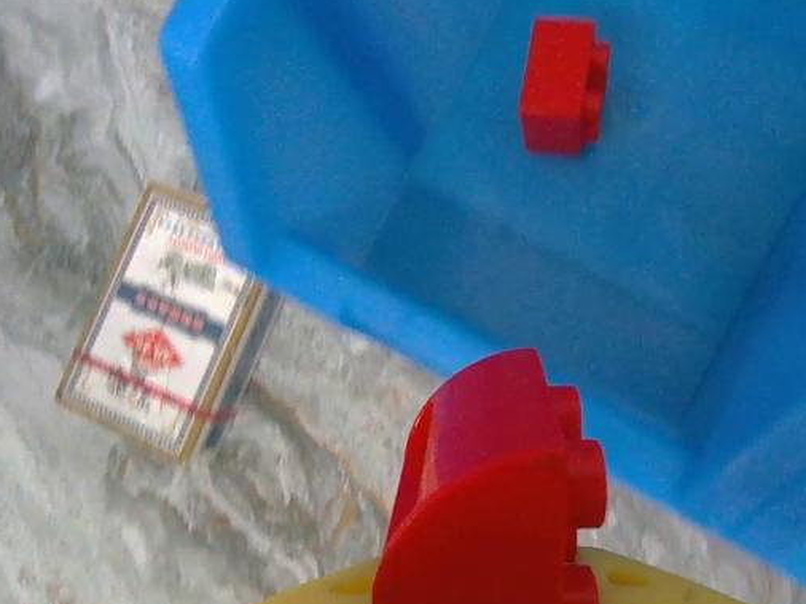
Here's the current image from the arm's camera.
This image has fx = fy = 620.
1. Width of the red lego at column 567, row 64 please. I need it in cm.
Approximately 2.6 cm.
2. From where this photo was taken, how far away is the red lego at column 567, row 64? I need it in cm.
Approximately 19.0 cm.
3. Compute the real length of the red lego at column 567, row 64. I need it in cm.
Approximately 4.1 cm.
